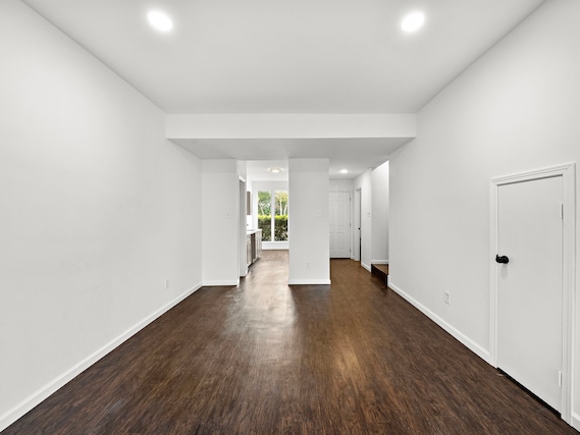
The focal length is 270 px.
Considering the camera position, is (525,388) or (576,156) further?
(525,388)

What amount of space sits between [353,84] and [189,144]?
8.07 feet

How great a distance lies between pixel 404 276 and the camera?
411 centimetres

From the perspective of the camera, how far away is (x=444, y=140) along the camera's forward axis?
2963mm

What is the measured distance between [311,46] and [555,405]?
314cm

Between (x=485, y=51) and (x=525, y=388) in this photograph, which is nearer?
(x=525, y=388)

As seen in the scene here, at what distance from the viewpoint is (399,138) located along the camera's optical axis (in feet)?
12.2

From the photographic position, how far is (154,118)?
3469 mm

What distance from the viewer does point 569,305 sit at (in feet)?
5.25

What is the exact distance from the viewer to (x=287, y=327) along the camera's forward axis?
3128mm

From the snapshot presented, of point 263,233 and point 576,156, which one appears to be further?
point 263,233

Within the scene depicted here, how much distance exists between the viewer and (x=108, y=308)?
264cm

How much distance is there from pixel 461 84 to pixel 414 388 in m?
2.82

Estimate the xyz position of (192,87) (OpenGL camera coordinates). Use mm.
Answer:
(-1069, 1437, -3027)

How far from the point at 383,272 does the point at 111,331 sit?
4449 mm

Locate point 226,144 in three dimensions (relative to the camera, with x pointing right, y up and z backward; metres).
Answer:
(-0.91, 1.07, -4.00)

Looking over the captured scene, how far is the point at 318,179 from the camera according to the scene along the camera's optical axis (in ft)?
16.7

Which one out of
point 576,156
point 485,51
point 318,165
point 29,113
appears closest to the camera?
point 576,156

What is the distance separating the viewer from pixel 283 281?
5356 mm

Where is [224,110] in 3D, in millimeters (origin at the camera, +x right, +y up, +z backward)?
(-858, 1423, -3638)

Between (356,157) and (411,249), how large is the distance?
1969 millimetres

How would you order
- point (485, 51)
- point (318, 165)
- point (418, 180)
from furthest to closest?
point (318, 165) → point (418, 180) → point (485, 51)

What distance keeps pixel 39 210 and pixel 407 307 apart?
405 cm
